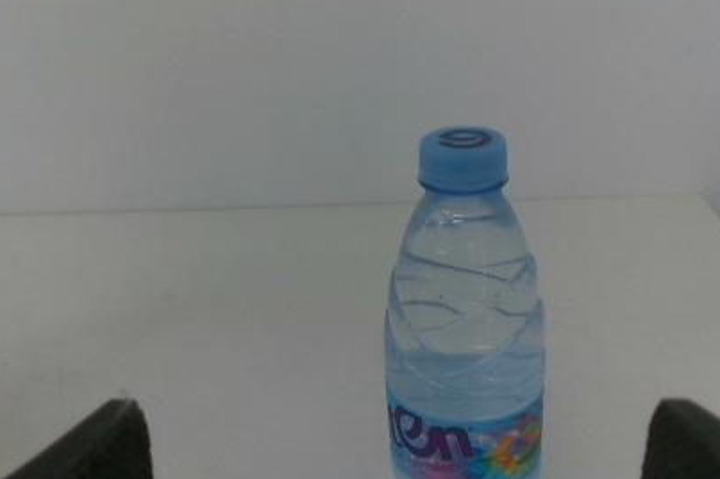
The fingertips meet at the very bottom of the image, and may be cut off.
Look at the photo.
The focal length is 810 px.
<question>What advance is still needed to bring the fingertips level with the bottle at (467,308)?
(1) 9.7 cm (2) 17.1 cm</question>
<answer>(2)</answer>
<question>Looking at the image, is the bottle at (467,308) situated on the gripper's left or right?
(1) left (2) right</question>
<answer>(2)</answer>
